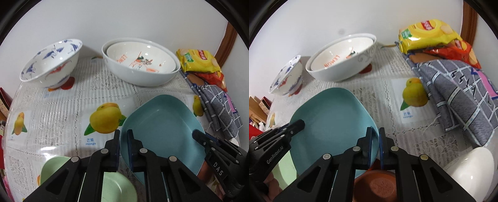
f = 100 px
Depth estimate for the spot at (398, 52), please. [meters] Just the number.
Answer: 0.254
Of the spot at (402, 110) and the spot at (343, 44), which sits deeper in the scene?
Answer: spot at (343, 44)
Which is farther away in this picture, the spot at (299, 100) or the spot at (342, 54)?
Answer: spot at (342, 54)
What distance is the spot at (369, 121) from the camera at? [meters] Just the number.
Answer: 0.130
